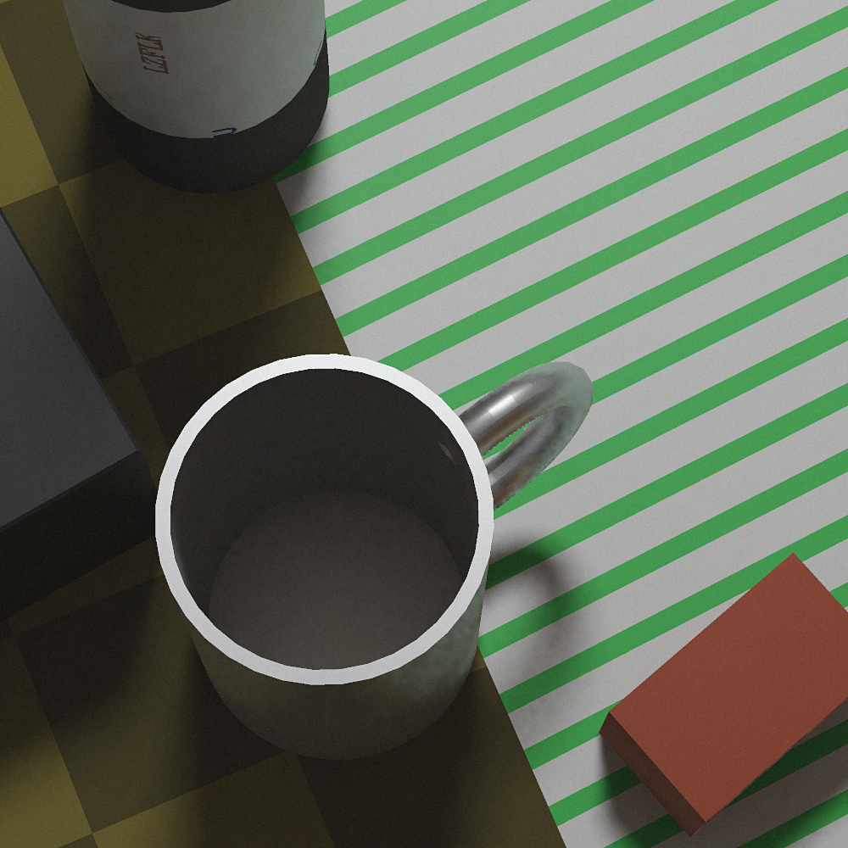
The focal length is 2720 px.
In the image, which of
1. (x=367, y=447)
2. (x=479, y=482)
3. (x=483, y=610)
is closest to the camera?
(x=479, y=482)

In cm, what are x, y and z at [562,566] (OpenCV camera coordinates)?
(3.4, 3.5, 66.0)

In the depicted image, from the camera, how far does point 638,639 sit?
65.6 centimetres

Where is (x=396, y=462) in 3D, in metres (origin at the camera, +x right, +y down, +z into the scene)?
(-0.006, 0.009, 0.618)

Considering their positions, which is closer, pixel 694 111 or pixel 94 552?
pixel 94 552

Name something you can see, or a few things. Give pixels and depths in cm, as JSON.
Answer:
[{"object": "block", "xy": [735, 695], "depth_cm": 61.8}]

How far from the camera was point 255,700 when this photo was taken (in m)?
0.583

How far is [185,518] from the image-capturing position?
576 millimetres

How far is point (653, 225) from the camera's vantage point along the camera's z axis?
2.239 ft

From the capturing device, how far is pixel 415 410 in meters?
0.563

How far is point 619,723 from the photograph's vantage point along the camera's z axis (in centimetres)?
61.6

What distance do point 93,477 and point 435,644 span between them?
3.66 inches

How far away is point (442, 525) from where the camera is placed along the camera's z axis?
64.1cm

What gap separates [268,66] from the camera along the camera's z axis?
0.617m

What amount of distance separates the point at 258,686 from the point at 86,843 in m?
0.106

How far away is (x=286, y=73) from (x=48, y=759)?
0.172m

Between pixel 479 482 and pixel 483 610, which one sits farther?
pixel 483 610

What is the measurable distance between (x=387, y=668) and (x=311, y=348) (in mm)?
152
